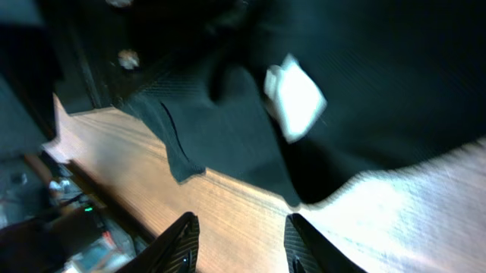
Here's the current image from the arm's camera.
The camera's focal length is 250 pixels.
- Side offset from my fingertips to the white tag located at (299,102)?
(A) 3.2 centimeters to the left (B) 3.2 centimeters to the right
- (B) 3.2 centimeters to the right
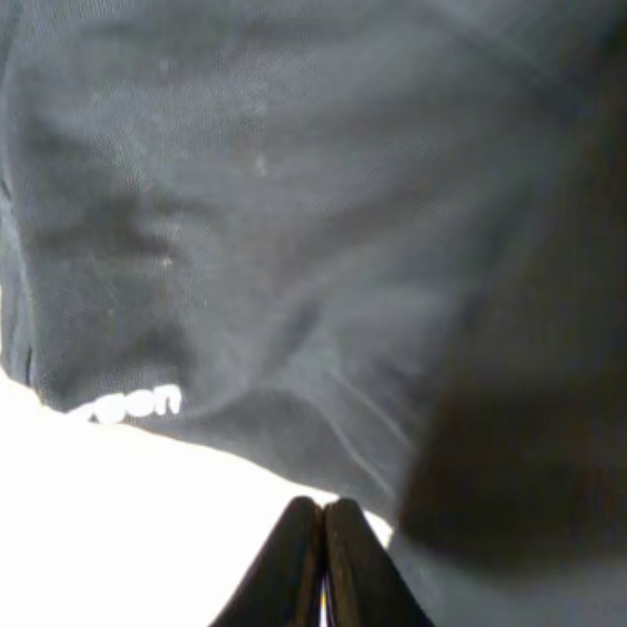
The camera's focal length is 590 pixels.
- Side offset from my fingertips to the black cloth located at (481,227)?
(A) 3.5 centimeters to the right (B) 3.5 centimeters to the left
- (A) 3.5 centimeters to the right
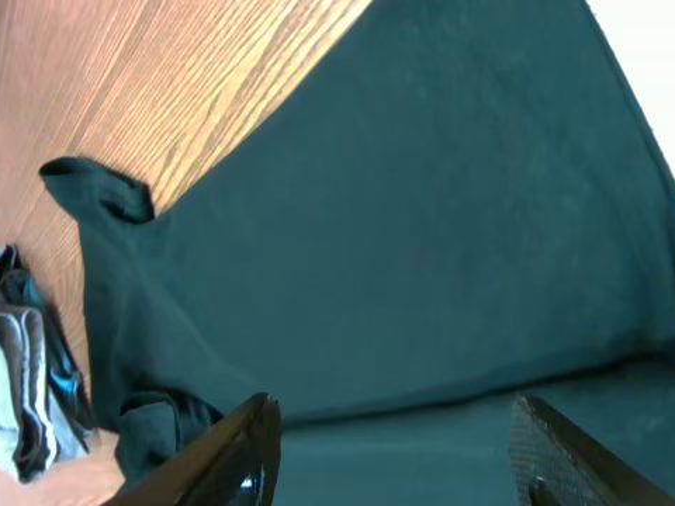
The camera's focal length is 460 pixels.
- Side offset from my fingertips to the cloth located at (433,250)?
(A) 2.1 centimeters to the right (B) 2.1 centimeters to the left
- (A) 2.1 centimeters to the right
